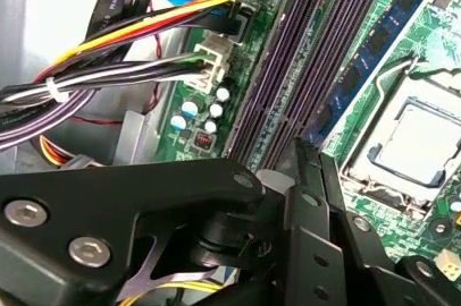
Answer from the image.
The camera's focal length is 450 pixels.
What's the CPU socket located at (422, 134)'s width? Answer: Approx. 4.8 cm.
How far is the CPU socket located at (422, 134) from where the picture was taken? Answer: Approx. 21.0 cm.
